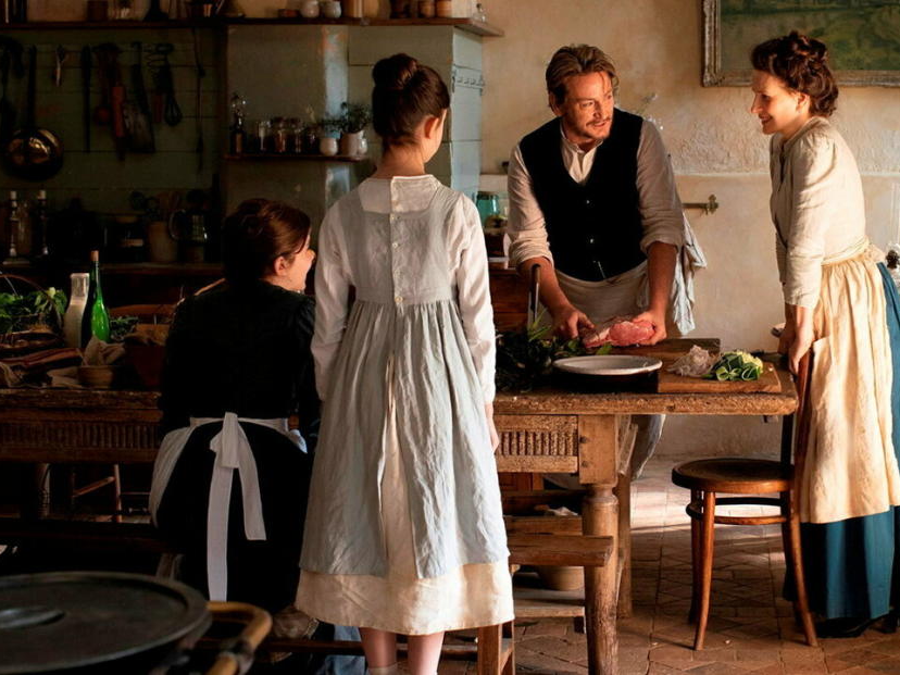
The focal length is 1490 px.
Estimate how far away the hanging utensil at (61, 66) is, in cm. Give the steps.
Opposite edges: (63, 45), (54, 85)
Real span: about 21.0 cm
Span in the image = sqrt((63 - 54)^2 + (85 - 45)^2) = 41 px
Depth = focal length * real span / span in the image = 1490 * 21.0 / 41 = 763.2 cm
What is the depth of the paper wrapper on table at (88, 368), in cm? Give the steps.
Opposite edges: (47, 372), (115, 375)
Real span: about 18.3 cm
Span in the image = sqrt((115 - 47)^2 + (375 - 372)^2) = 68 px
Depth = focal length * real span / span in the image = 1490 * 18.3 / 68 = 401.0 cm
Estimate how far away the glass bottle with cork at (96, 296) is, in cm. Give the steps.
Opposite edges: (91, 251), (100, 342)
Real span: about 26.1 cm
Span in the image = sqrt((100 - 91)^2 + (342 - 251)^2) = 91 px
Depth = focal length * real span / span in the image = 1490 * 26.1 / 91 = 427.4 cm
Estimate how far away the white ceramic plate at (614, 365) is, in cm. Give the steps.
Opposite edges: (553, 365), (662, 365)
Real span: about 28.5 cm
Span in the image = 662 - 553 = 109 px
Depth = focal length * real span / span in the image = 1490 * 28.5 / 109 = 389.6 cm
